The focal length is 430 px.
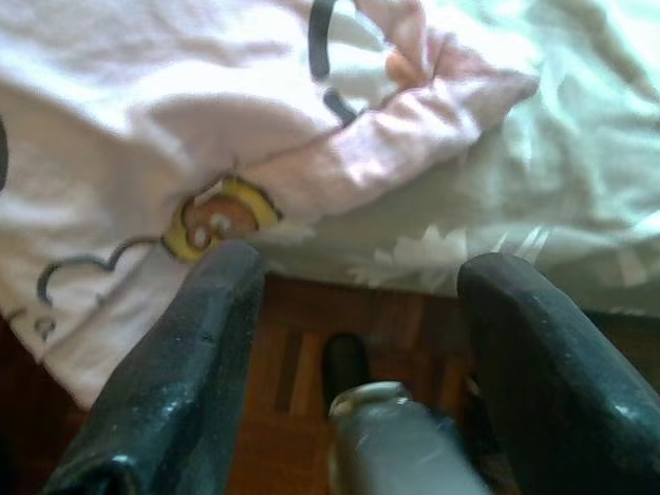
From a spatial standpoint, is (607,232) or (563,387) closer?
(563,387)

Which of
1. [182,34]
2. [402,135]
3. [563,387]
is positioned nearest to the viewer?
[563,387]

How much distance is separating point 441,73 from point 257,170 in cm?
11.2

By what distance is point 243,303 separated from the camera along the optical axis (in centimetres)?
7.8

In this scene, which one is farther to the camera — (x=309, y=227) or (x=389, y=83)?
(x=309, y=227)

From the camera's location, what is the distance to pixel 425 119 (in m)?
0.229

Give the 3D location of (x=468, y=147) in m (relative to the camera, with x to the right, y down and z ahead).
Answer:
(0.082, -0.060, 0.254)

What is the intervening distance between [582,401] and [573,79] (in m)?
0.259

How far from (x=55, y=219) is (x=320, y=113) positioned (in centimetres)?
14.4

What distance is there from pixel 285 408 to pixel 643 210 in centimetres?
57.0

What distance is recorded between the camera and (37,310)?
22.8cm

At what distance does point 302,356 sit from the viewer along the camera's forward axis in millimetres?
684

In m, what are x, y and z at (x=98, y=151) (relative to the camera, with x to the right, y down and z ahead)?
(-0.107, -0.044, 0.195)

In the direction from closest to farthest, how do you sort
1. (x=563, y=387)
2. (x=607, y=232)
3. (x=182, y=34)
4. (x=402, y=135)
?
(x=563, y=387) → (x=182, y=34) → (x=402, y=135) → (x=607, y=232)

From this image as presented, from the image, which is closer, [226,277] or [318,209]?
[226,277]

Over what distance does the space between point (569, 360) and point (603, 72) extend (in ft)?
0.872

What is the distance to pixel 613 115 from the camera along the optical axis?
0.256 metres

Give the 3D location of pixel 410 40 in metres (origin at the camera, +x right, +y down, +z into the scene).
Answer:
(0.043, -0.112, 0.228)

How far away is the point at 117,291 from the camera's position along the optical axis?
243 mm

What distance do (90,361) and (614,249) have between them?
328 millimetres

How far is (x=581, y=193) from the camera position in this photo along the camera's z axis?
10.16 inches

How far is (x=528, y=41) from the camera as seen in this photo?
0.256m

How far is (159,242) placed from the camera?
245 millimetres
